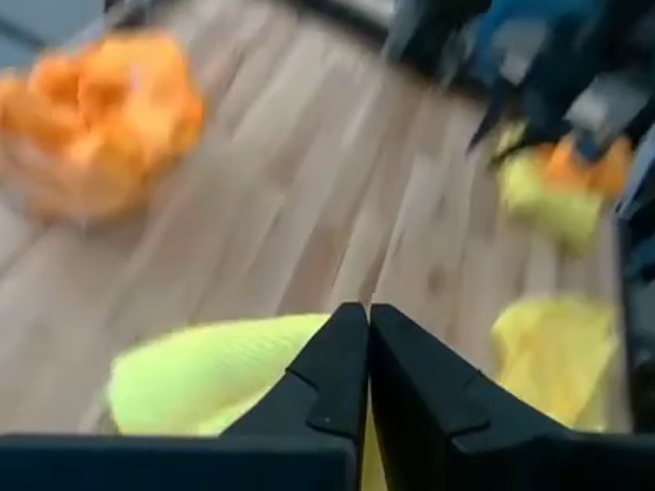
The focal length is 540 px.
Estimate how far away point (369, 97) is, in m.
0.79
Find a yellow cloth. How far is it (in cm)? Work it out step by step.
Location: (554, 332)
Endpoints: (498, 355), (609, 366)
Apparent span = √((609 − 498)² + (366 − 355)²) = 112 px
Actual span ≈ 12.3 cm
Distance = focal length × actual span / apparent span = 540 × 12.3 / 112 = 59.3 cm
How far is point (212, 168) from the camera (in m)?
0.61
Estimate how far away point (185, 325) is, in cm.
49.0
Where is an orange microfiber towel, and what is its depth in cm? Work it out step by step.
Location: (97, 117)
Endpoints: (73, 54), (118, 213)
Apparent span = √((118 − 73)² + (213 − 54)²) = 165 px
Actual span ≈ 16.0 cm
Distance = focal length × actual span / apparent span = 540 × 16.0 / 165 = 52.4 cm
